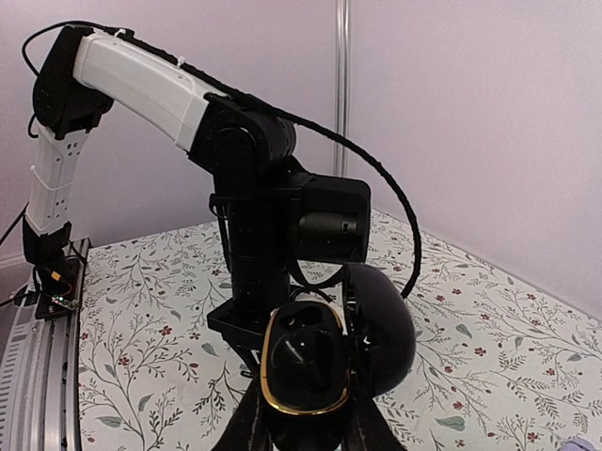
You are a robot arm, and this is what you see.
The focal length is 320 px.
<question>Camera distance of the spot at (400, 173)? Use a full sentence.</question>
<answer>The spot at (400, 173) has a depth from the camera of 771 millimeters.</answer>
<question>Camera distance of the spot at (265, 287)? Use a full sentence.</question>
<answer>The spot at (265, 287) has a depth from the camera of 278 millimeters.</answer>
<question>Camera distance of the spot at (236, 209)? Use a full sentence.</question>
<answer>The spot at (236, 209) has a depth from the camera of 261 millimeters.</answer>
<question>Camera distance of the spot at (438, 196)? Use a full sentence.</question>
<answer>The spot at (438, 196) has a depth from the camera of 681 millimeters.</answer>
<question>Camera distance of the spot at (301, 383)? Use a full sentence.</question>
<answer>The spot at (301, 383) has a depth from the camera of 67 millimeters.</answer>
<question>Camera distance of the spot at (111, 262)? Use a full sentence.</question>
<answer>The spot at (111, 262) has a depth from the camera of 566 millimeters.</answer>
